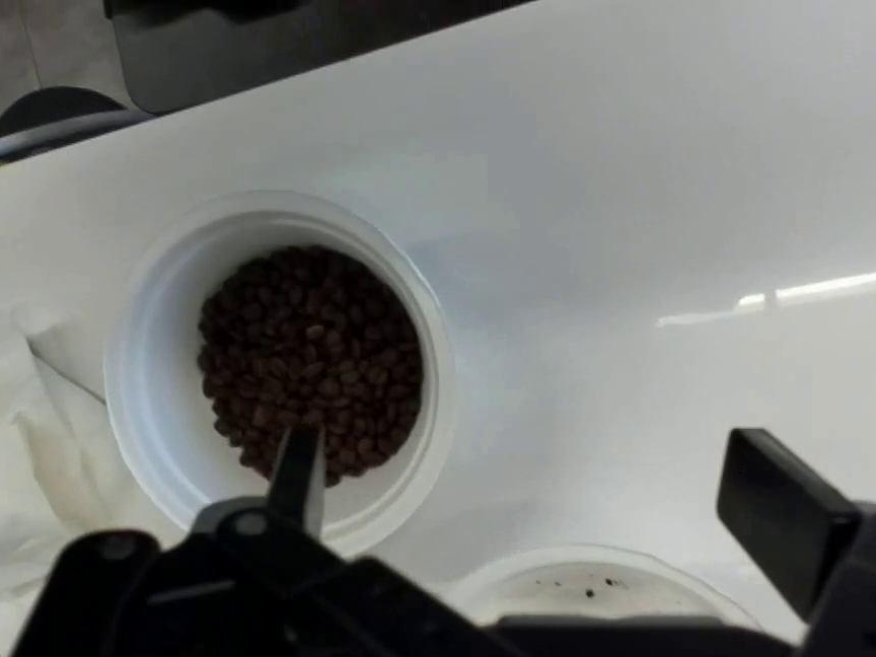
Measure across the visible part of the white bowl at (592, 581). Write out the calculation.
Actual size ≈ 9.5 cm
Edges: (456, 584), (710, 586)
Size in pixels = √((710 - 456)² + (586 - 584)²) = 254 px
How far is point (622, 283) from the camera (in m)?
0.316
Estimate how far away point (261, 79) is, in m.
0.383
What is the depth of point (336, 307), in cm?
32.8
